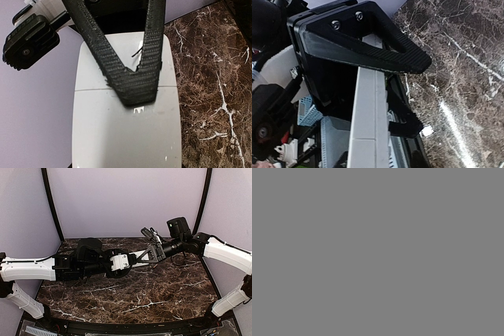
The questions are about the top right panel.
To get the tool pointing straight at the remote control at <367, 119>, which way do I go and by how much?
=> left by 0.2 inches; up by 1.3 inches
